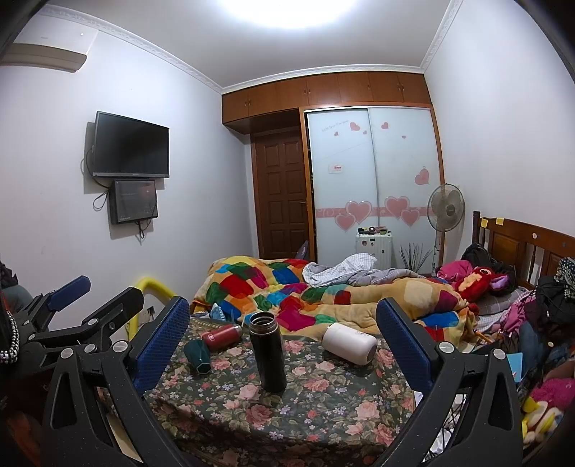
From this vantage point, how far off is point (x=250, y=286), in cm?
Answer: About 112.3 centimeters.
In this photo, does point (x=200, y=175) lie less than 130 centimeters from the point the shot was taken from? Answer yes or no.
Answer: No.
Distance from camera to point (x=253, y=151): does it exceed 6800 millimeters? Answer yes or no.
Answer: No.
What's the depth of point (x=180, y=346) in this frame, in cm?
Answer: Around 67.1 centimeters.
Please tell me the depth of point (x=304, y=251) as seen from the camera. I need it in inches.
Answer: Looks like 111.7 inches.
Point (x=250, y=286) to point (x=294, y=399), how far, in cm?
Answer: My estimate is 75.3 centimeters.
